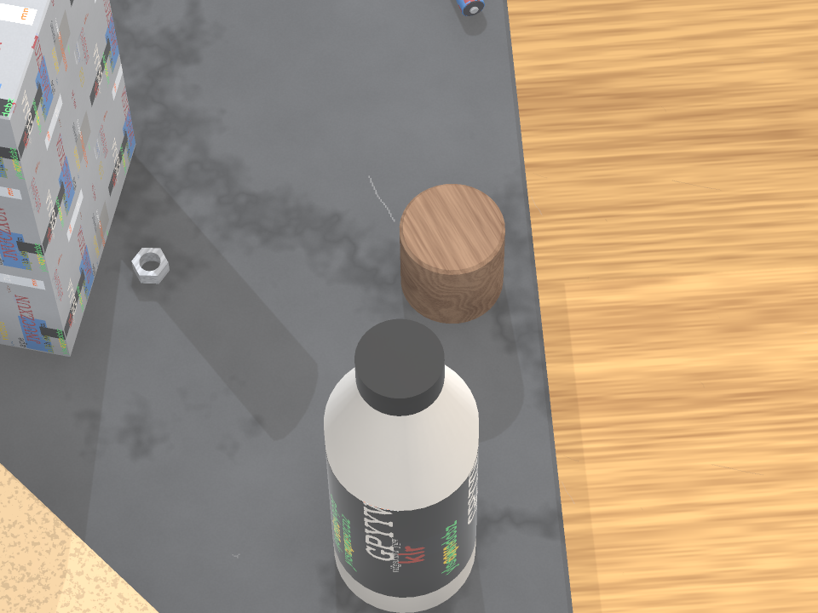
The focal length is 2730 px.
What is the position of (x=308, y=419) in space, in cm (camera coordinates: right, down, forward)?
(-4.0, 4.4, 107.0)

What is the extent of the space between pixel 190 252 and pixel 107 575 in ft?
0.525

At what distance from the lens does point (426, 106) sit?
1140 millimetres

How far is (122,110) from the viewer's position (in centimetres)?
109.6

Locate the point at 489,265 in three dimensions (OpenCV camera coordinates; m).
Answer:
(0.031, -0.016, 1.059)

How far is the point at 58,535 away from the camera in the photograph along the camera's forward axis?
1013 millimetres

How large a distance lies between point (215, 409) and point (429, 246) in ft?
0.350

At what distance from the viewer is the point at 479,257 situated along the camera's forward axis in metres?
1.056

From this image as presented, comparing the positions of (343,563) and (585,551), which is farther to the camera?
(585,551)

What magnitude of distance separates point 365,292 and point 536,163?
98.8 centimetres

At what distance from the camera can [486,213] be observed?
1065mm

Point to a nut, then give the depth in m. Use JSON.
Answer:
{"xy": [146, 257], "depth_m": 1.102}

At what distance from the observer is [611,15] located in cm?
213.7

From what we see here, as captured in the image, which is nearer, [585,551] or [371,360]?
[371,360]

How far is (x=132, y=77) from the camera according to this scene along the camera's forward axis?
1148mm

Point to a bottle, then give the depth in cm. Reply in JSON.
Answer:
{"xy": [402, 471], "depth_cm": 93.0}

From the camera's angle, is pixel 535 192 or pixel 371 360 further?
pixel 535 192

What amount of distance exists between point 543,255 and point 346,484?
1.096 metres

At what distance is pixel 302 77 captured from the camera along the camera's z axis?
1147 mm
